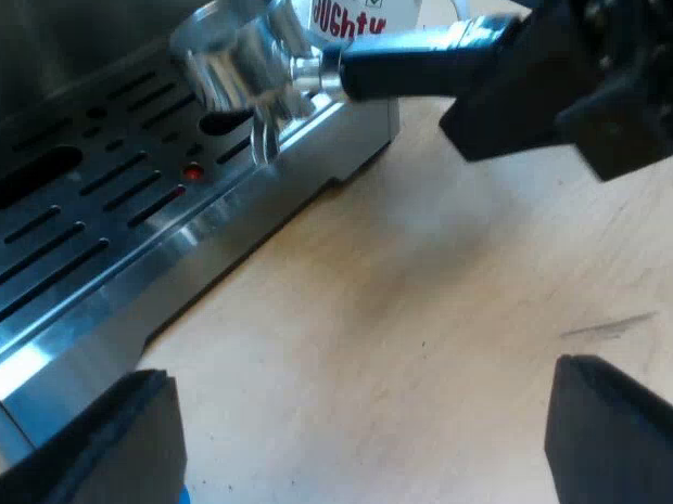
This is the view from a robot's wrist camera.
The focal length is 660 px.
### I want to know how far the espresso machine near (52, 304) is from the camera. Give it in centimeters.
Around 28 centimeters.

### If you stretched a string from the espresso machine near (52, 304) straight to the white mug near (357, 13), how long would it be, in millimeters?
Around 296 millimeters.

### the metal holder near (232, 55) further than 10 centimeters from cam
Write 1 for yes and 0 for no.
1

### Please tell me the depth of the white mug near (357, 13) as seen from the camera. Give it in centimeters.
Around 46 centimeters.

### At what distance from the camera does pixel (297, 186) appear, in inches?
Around 15 inches.

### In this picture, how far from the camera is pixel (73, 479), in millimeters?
Around 82 millimeters.

